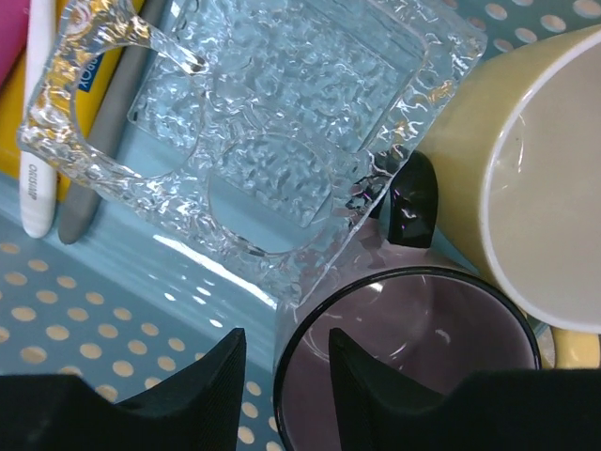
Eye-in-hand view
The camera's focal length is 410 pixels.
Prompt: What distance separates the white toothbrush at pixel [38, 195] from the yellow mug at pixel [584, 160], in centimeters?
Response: 23 cm.

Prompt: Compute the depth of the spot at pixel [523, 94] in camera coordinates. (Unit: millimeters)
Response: 95 mm.

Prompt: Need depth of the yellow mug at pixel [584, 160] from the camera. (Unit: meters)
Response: 0.16 m.

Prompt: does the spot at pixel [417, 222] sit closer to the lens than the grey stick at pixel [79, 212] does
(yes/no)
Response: Yes.

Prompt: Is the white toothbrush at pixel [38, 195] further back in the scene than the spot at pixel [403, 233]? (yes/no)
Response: Yes.

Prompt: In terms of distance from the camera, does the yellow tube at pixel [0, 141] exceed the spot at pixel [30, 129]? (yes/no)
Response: Yes.

